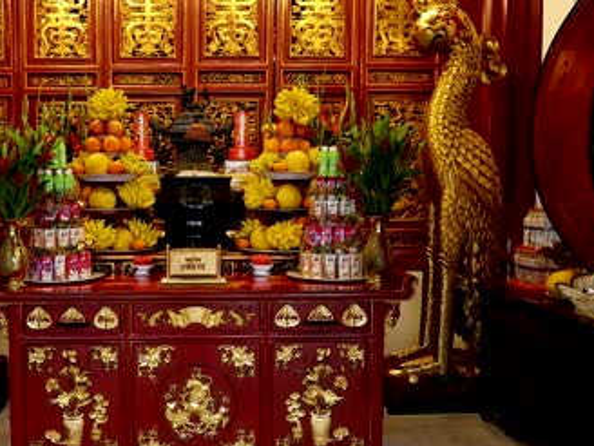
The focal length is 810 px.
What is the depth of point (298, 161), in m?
3.354
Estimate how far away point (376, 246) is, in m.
2.990
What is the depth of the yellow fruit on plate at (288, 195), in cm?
334.6
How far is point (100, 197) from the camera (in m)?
3.346
